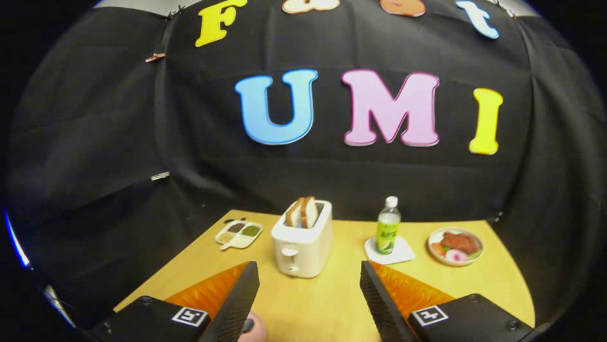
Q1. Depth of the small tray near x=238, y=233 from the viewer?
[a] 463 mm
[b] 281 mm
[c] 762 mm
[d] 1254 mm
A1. c

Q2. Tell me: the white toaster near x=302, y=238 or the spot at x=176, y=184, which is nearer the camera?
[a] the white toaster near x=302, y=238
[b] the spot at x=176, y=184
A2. a

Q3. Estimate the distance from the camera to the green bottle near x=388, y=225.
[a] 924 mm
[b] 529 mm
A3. b

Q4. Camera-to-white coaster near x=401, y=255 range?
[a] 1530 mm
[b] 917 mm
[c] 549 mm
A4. c

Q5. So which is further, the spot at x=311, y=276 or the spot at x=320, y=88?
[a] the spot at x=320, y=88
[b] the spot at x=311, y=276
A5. a

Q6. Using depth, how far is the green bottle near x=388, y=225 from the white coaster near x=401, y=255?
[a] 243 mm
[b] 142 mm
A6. b

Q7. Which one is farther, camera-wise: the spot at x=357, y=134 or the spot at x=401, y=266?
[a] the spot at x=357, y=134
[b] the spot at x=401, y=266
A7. a

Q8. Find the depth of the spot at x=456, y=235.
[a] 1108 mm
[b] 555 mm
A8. b

